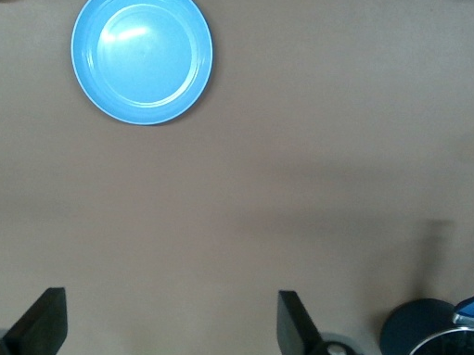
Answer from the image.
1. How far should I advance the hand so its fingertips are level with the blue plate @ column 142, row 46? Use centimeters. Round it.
37 cm
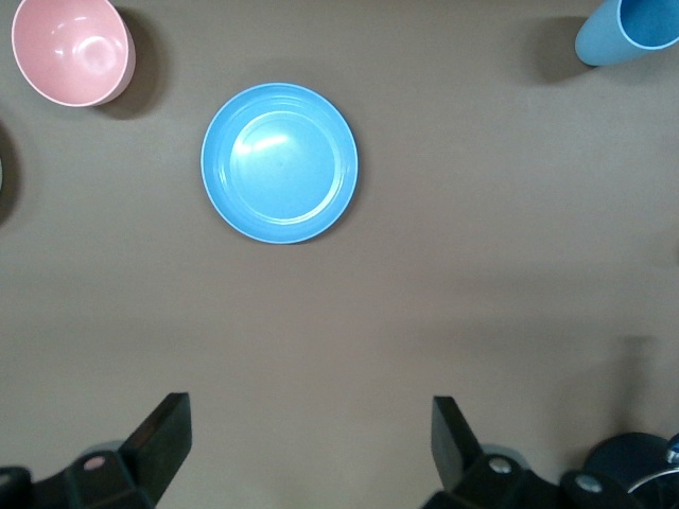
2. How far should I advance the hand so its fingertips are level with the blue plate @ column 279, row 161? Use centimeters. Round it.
39 cm
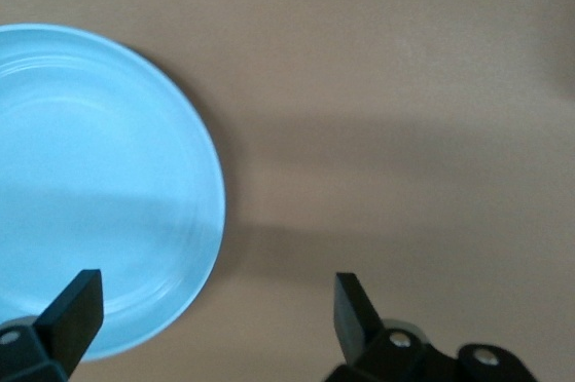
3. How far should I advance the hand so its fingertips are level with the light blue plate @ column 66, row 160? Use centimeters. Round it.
7 cm
